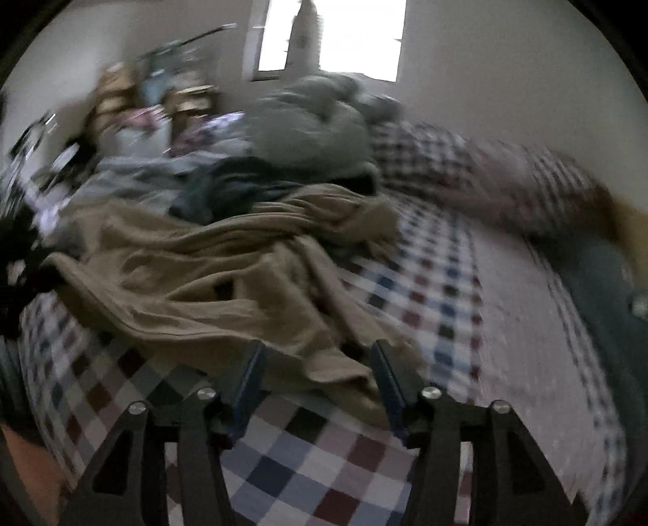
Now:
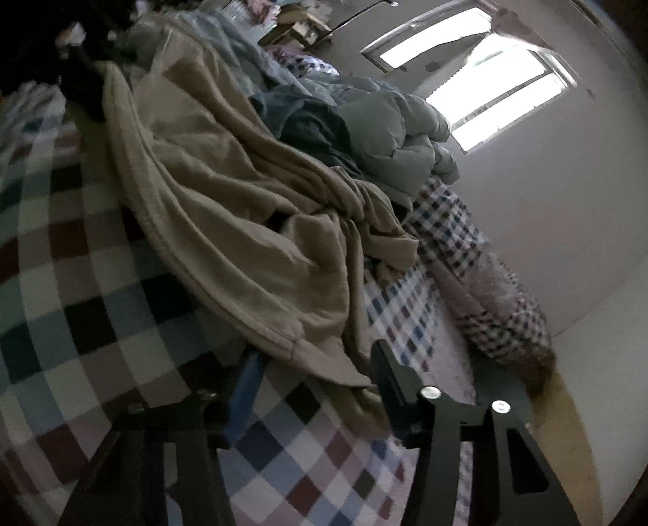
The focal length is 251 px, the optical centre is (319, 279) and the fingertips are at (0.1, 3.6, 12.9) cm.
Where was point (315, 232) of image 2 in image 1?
[258, 278]
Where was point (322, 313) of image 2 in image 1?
[292, 341]
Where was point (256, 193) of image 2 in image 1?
[191, 288]
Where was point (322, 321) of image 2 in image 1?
[295, 348]
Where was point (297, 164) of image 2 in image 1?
[219, 235]
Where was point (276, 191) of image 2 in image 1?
[209, 272]
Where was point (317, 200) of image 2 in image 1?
[253, 247]
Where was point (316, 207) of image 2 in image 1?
[254, 254]
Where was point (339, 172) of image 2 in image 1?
[260, 209]
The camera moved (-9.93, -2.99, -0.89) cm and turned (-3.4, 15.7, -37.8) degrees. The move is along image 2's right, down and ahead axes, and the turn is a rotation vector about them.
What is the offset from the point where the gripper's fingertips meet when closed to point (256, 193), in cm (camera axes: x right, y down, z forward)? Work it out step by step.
Match in image 1: (191, 288)
Lens distortion: too large to triangulate
Estimated depth ~ 18.7 cm
Right of the camera ~ -5.0 cm
Down from the camera ~ -6.9 cm
Offset = (right, down, depth) - fingertips = (-5.0, -6.9, 18.7) - (0.1, 3.6, 12.9) = (-5.1, -10.5, 5.8) cm
Between the fingers? no
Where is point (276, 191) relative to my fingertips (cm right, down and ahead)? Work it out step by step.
Match in image 1: (209, 272)
Lens distortion: small
Without the rotation = (209, 272) rotated by (3.4, -15.7, 37.8) degrees = (157, 153)
Parallax in x = 157 - 276 = -119 px
Pixels from centre = 157 - 319 = -162 px
Depth = (focal length * move right - pixels from centre * move ahead) / parallax = (251 * (-9.93) - (-162) * (-0.89)) / (-119) = (-2492.43 - 144.18) / (-119) = -2636.61 / (-119) = 22.2 cm
Right of the camera ~ -4.0 cm
Down from the camera ~ -8.2 cm
Offset = (right, down, depth) - fingertips = (-4.0, -8.2, 22.2) - (0.1, 3.6, 12.9) = (-4.1, -11.8, 9.3) cm
Between the fingers? no
